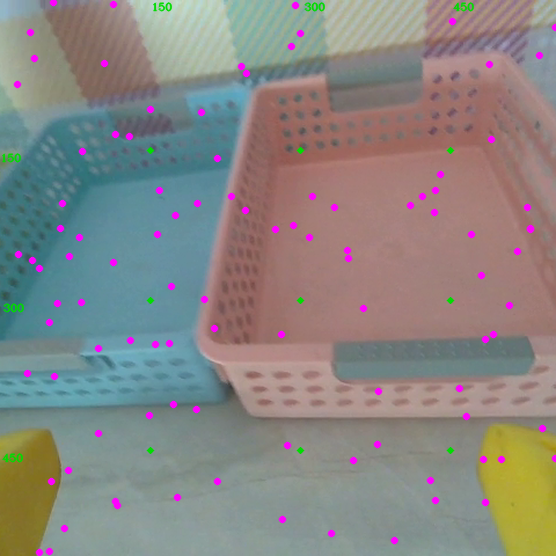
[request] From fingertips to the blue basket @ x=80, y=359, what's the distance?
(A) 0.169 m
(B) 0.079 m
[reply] A
